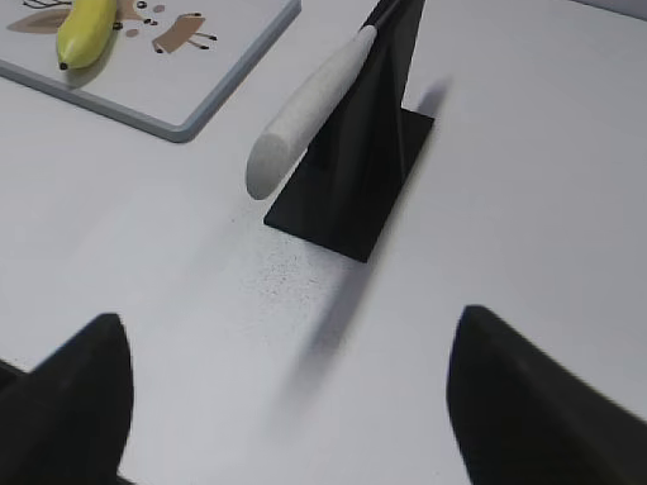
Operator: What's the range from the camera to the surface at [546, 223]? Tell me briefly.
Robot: The surface at [546, 223] lies at roughly 0.454 metres from the camera.
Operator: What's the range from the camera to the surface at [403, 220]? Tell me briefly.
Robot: The surface at [403, 220] lies at roughly 0.447 metres from the camera.
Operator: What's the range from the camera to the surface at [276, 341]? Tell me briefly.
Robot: The surface at [276, 341] lies at roughly 0.383 metres from the camera.
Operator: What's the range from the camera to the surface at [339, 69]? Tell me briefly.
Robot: The surface at [339, 69] lies at roughly 0.317 metres from the camera.
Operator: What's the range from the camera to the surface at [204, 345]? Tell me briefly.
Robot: The surface at [204, 345] lies at roughly 0.378 metres from the camera.
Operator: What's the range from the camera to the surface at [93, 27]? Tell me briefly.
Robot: The surface at [93, 27] lies at roughly 0.504 metres from the camera.
